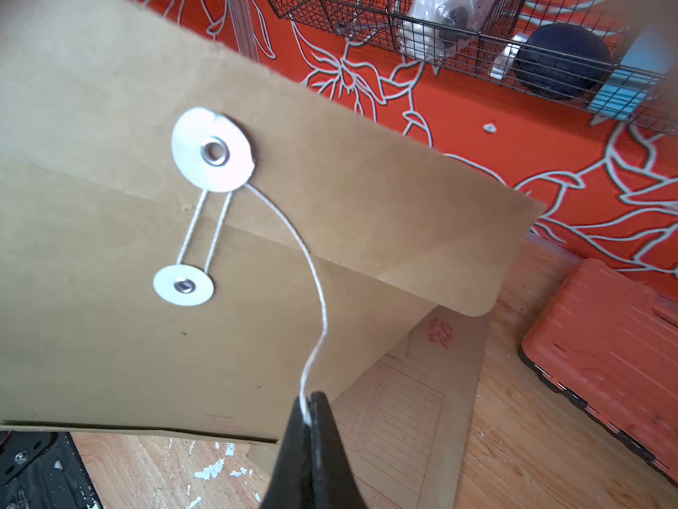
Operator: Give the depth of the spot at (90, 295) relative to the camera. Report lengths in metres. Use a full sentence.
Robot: Seen from the camera, the spot at (90, 295) lies at a depth of 0.110 metres.
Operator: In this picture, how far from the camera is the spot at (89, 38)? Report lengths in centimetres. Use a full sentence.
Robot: The spot at (89, 38) has a depth from the camera of 6.3 centimetres.
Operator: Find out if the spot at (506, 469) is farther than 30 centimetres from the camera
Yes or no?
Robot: Yes.
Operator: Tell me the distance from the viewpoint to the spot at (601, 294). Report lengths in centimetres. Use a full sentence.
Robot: The spot at (601, 294) has a depth from the camera of 43.5 centimetres.
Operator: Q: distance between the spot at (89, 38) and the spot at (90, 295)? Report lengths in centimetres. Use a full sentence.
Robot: Measured point to point, the spot at (89, 38) and the spot at (90, 295) are 9.2 centimetres apart.
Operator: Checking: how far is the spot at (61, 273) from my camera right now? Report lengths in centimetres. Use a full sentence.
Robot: The depth of the spot at (61, 273) is 10.2 centimetres.
